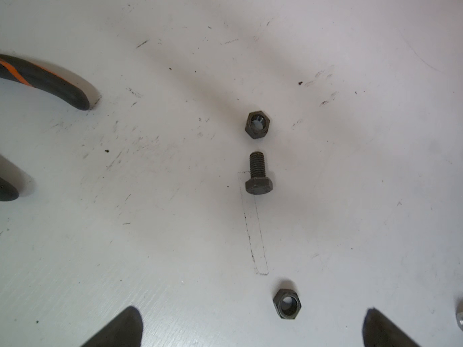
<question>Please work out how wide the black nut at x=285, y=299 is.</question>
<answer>0.9 in</answer>
